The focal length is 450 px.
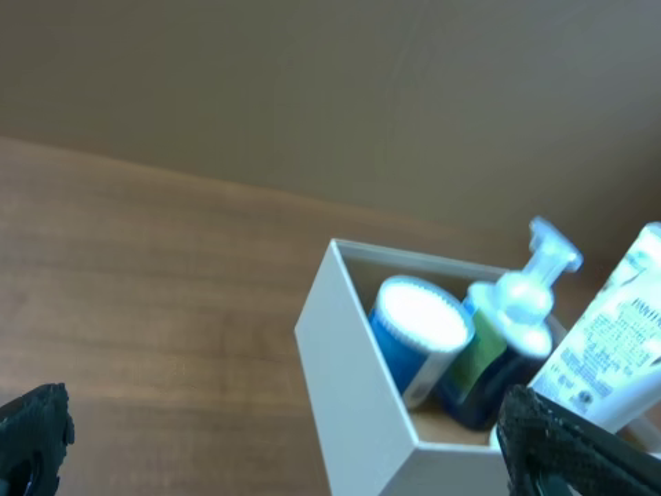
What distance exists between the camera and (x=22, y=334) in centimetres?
30.8

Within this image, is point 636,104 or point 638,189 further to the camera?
point 638,189

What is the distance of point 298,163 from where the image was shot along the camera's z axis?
2.097ft

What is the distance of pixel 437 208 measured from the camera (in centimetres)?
74.2

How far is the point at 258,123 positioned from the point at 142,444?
1.414ft

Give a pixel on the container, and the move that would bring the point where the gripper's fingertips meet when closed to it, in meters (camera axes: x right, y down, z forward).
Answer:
[358,372], offset (0.028, 0.046, 0.194)

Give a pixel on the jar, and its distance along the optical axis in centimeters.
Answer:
(417, 324), 35.2 centimeters

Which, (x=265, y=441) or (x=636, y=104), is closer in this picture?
(x=265, y=441)

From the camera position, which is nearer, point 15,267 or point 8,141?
point 15,267

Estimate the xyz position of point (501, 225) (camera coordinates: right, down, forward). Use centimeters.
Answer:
(28.9, -3.9, 79.3)

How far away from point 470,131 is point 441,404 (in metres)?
0.425

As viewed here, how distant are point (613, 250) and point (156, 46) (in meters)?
0.864

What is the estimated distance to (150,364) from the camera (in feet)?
1.076

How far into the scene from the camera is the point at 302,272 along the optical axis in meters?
0.503

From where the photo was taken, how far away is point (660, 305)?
10.71 inches

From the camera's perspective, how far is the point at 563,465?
0.078 metres

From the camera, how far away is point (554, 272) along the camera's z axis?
1.121 ft

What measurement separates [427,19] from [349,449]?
1.680 feet

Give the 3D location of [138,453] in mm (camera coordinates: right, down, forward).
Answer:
(-122, 130, 270)
